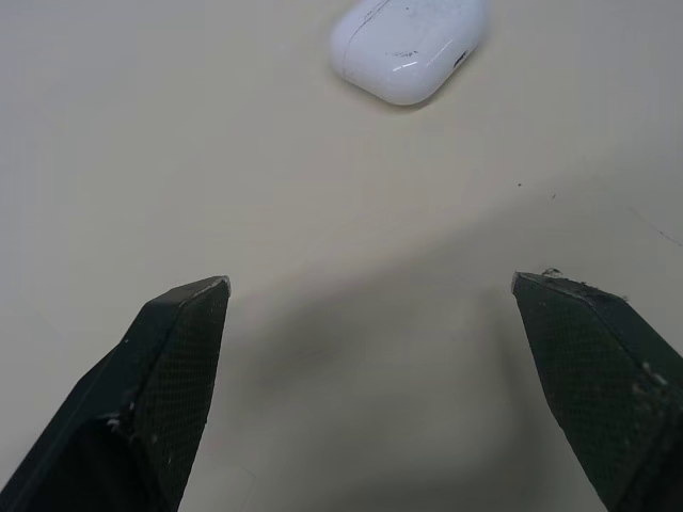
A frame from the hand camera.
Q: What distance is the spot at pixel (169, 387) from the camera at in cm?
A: roughly 6.7 centimetres
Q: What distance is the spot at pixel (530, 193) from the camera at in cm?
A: roughly 12.3 centimetres
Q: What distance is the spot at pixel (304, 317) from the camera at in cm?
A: roughly 12.0 centimetres
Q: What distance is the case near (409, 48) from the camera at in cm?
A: roughly 13.3 centimetres
